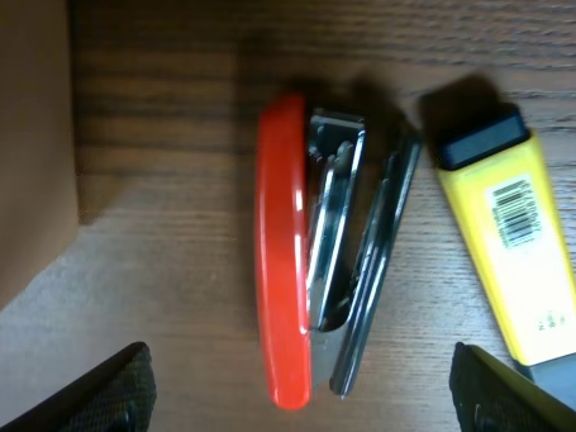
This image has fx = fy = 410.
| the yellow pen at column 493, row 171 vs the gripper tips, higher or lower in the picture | higher |
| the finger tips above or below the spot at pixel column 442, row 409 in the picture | above |
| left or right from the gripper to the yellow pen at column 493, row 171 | right |
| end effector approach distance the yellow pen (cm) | 3 |
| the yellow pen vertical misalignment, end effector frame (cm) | up: 4 |
